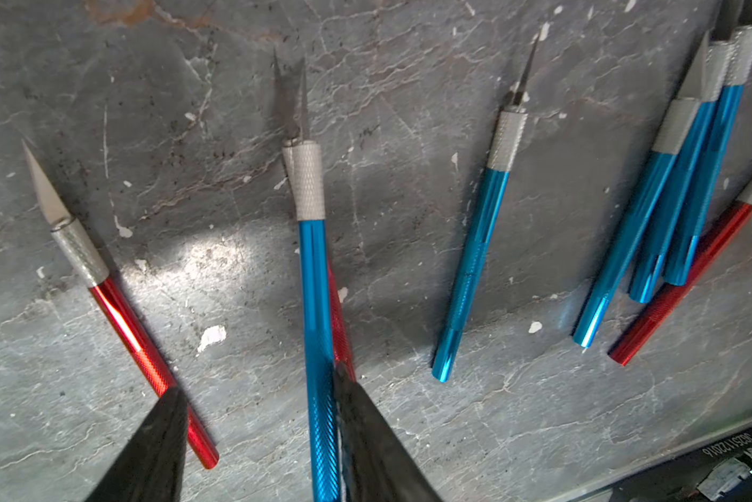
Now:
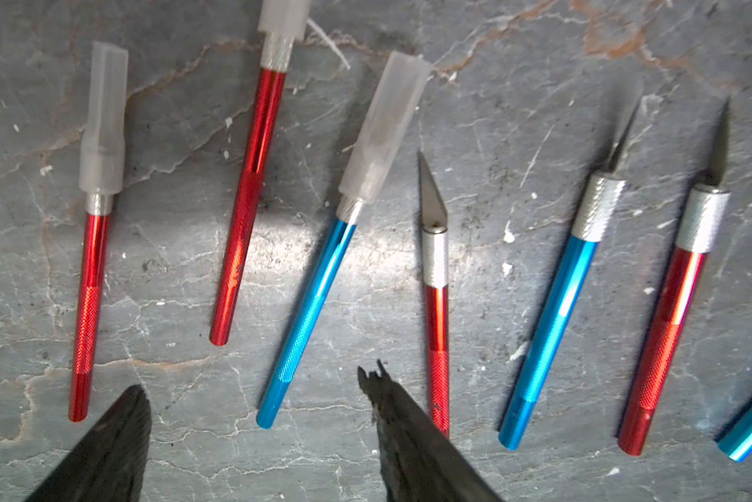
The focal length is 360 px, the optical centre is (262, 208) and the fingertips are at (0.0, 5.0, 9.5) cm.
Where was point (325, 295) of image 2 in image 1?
out of view
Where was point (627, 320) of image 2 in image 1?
[294, 283]
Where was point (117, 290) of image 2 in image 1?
out of view
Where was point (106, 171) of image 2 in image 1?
out of view
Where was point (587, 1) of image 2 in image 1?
out of view
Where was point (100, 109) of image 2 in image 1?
out of view
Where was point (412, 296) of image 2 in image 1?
[51, 318]
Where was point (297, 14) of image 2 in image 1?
out of view
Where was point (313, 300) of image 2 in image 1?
out of view
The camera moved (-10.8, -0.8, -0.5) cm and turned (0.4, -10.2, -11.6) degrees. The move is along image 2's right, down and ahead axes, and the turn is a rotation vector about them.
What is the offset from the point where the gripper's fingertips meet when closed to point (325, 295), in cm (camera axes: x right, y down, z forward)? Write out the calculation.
Same point in image 1: out of view, so can't triangulate
Depth ≈ 12.6 cm
Right of the camera = (x − centre x) × depth / focal length = (325 − 262) × 12.6 / 360 = 2.2 cm
Down from the camera = (y − centre y) × depth / focal length = (295 − 208) × 12.6 / 360 = 3.0 cm
Offset = (right, down, depth) − fingertips = (2.2, 3.0, 12.6) − (0.0, 5.0, 9.5) = (2.2, -2.0, 3.1) cm
Between the fingers? no
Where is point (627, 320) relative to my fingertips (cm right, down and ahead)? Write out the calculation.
Same point in image 1: (294, 283)
Lens distortion: small
Without the rotation = (294, 283) rotated by (-0.4, 10.2, 11.6) degrees = (343, 299)
Parallax in x = 343 − 627 = -284 px
Pixels from centre = 343 − 262 = 81 px
Depth = (focal length × move right − pixels from centre × move ahead) / parallax = (360 × (-10.8) − 81 × (-0.5)) / (-284) = (-3888 − (-40.5)) / (-284) = -3847.5 / (-284) = 13.5 cm
Right of the camera ≈ 13.7 cm
Down from the camera ≈ 4.0 cm
Offset = (right, down, depth) − fingertips = (13.7, 4.0, 13.5) − (0.0, 5.0, 9.5) = (13.7, -1.0, 4.0) cm
Between the fingers? no
